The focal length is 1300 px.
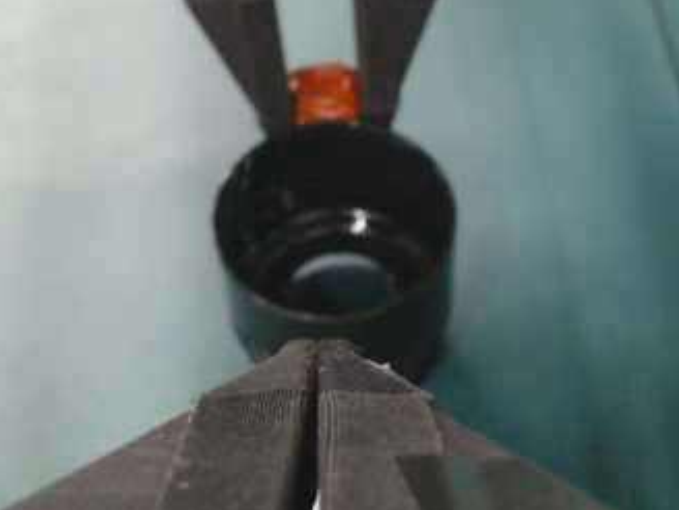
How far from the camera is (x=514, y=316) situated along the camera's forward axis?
1.429 feet

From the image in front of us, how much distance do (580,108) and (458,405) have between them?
0.461ft

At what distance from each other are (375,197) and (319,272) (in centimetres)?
3.6

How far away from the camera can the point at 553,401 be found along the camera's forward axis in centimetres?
41.4

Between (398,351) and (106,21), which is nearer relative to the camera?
(398,351)

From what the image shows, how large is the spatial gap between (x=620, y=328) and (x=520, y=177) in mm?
74

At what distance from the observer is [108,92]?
51.3 centimetres

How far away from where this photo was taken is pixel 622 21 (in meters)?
0.521

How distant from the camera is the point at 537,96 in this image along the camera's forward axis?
0.499m

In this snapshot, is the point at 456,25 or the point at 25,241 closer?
the point at 25,241

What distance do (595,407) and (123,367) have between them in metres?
0.155

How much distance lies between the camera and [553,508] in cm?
7.6

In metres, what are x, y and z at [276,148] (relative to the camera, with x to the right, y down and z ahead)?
(-0.019, -0.033, 0.407)

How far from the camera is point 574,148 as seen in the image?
0.481 m

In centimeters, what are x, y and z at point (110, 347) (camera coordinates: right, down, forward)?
(-7.7, 3.1, 43.7)

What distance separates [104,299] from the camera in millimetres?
450

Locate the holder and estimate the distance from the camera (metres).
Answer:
(334, 249), 0.441 metres

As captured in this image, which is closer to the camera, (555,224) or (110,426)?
(110,426)
